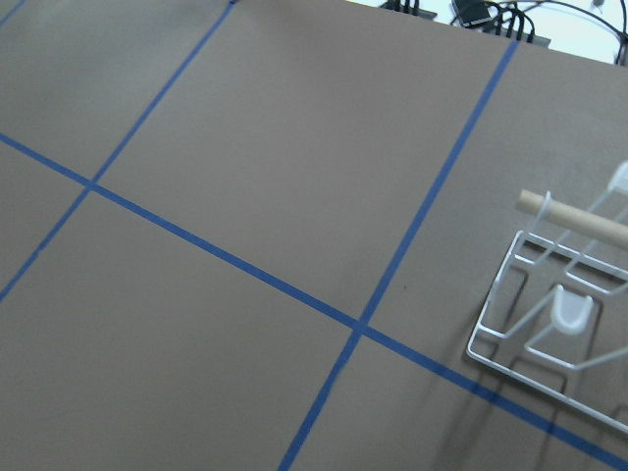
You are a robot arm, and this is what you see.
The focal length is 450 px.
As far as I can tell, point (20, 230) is 57.8 cm from the camera.
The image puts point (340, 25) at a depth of 62.2 cm.
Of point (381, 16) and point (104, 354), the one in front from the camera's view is point (104, 354).
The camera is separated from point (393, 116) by 54.3 cm.
